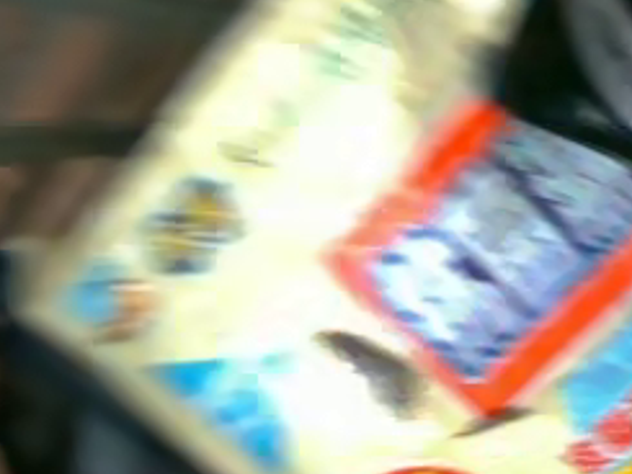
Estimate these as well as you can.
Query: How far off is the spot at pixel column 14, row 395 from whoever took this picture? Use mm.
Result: 233 mm
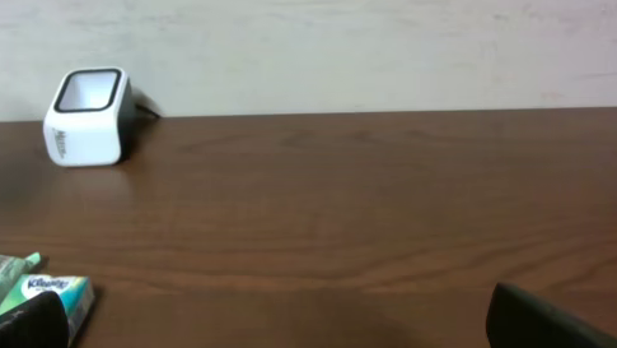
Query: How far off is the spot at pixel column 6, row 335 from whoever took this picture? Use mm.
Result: 70 mm
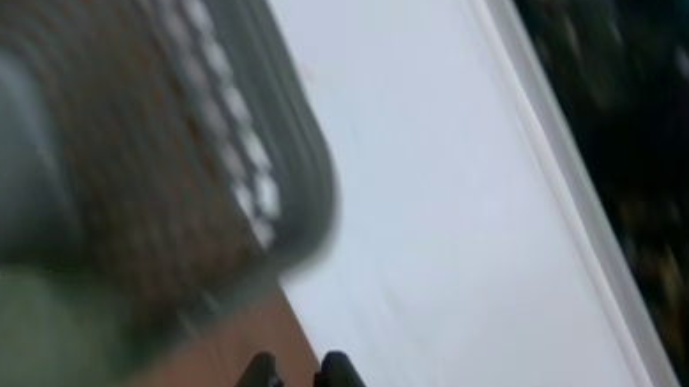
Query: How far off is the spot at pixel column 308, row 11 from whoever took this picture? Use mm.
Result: 595 mm
